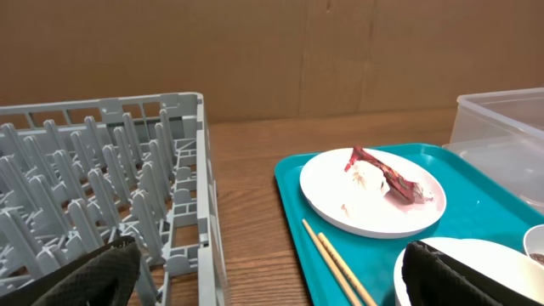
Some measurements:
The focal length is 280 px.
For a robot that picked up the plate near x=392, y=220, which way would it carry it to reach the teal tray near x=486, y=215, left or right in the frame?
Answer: Right
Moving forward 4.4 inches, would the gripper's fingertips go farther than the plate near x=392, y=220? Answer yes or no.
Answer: No
